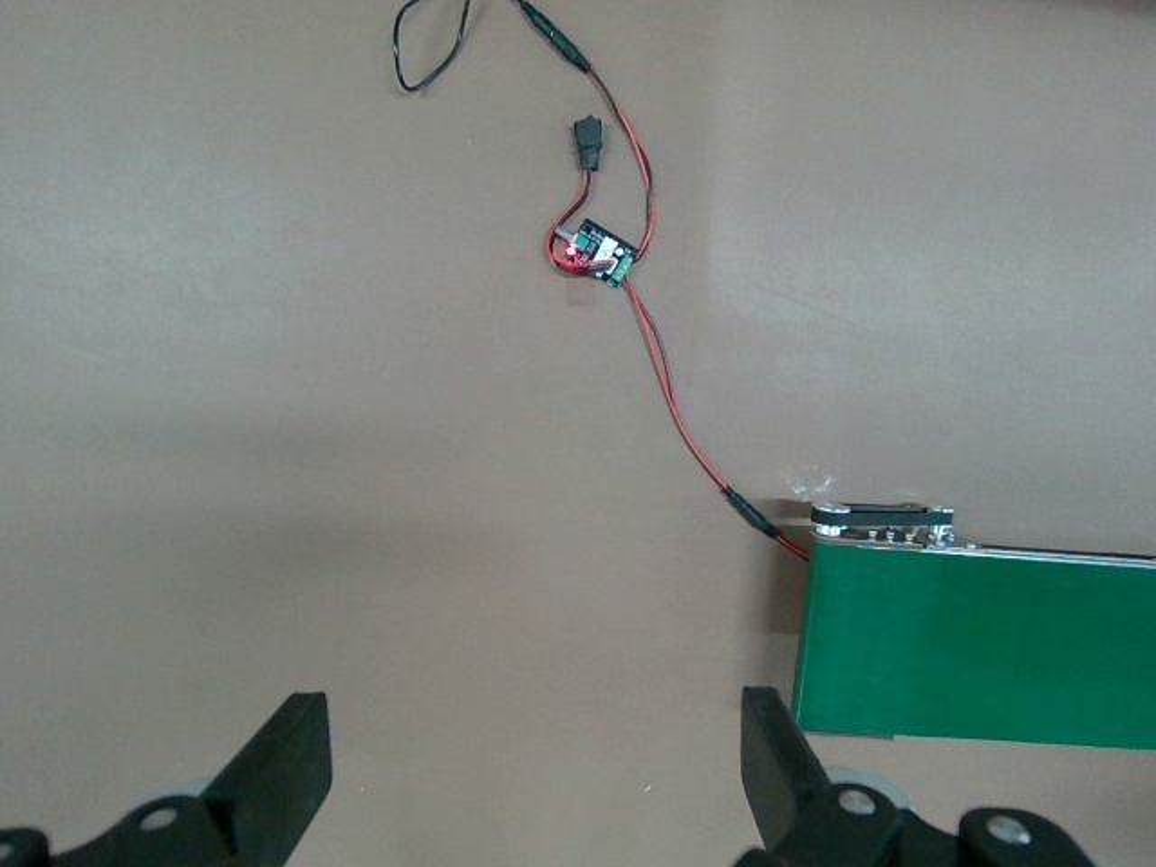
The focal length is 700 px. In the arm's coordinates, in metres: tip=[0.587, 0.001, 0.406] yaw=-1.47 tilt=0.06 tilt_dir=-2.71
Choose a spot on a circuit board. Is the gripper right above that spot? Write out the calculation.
Circuit board: at (596, 253)
Going straight down, the gripper lands at: (561, 444)
Error right in the picture ≈ 0.030 m
Error up in the picture ≈ 0.152 m
Picture right, in the arm's axes = (cos(yaw), sin(yaw)) = (cos(-1.47), sin(-1.47)) = (0.101, -0.995)
Picture up, in the arm's axes = (-sin(yaw), cos(yaw)) = (0.995, 0.101)
Move = error right × picture right + error up × picture up = 0.030 × (0.101, -0.995) + 0.152 × (0.995, 0.101) = (0.154, -0.014) m
Target = tip + move = (0.587, 0.001) + (0.154, -0.014) = (0.741, -0.013) m
Distance to move = √(0.154² + (-0.014)²) = 0.155 m
Lined up (within 0.02 m)? 0.155 ≥ 0.02, so no
